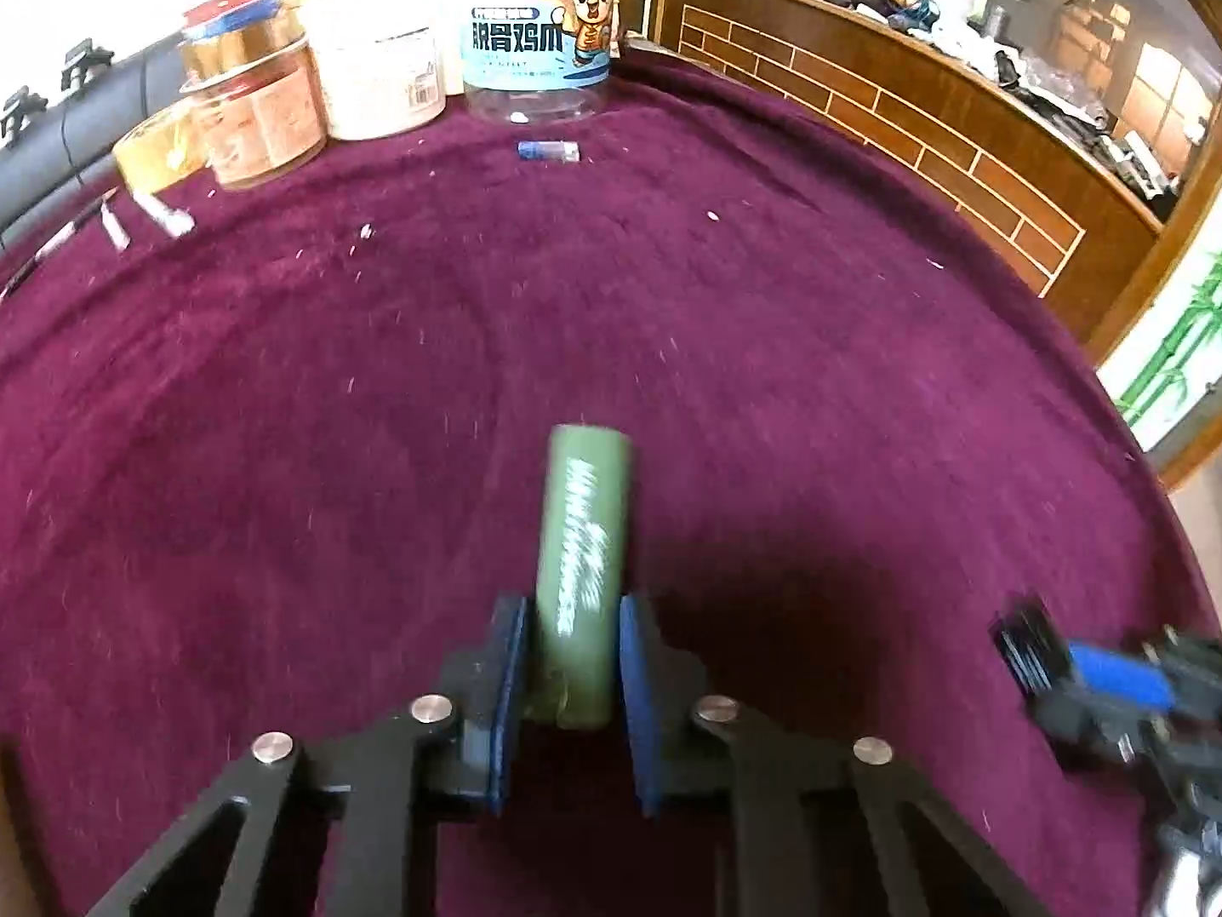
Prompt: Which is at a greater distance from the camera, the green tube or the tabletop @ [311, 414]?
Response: the tabletop

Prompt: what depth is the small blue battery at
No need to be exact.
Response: 10 inches

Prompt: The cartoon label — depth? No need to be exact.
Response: 9 inches

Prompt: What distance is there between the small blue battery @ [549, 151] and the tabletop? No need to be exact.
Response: 8 inches

